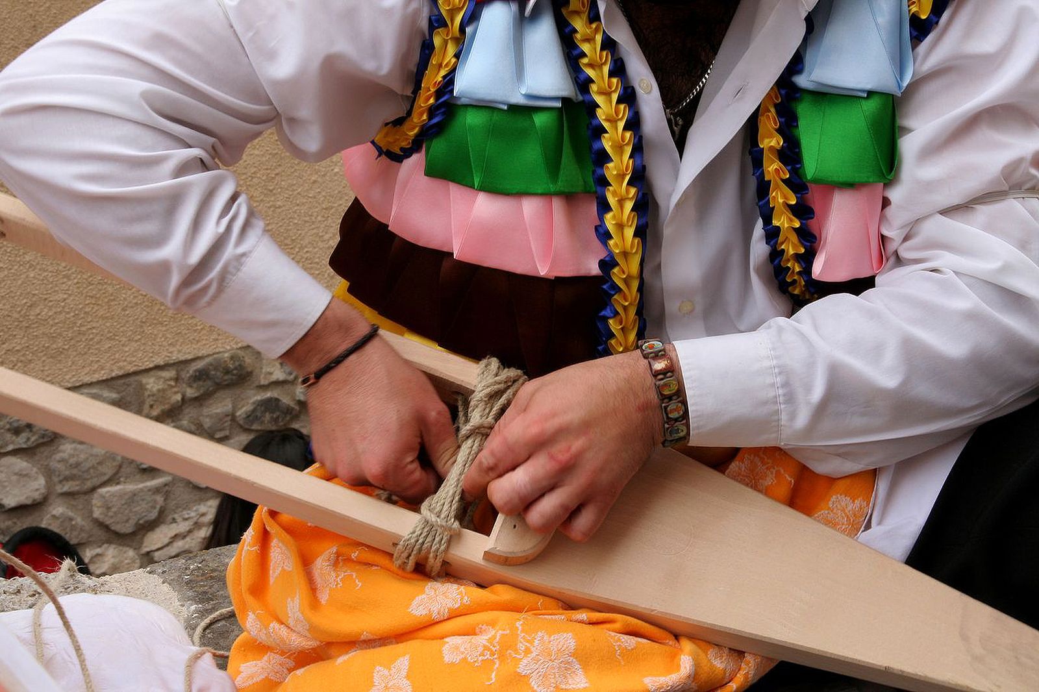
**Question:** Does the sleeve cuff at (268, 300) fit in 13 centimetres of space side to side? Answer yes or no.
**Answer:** yes

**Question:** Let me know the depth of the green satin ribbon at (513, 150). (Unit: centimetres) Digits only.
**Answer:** 95.5

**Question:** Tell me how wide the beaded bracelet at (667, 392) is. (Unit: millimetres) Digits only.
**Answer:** 18

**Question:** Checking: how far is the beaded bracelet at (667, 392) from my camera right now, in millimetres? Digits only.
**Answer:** 932

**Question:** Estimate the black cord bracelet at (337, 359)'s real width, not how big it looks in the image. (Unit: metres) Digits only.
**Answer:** 0.005

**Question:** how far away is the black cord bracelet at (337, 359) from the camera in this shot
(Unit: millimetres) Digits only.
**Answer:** 961

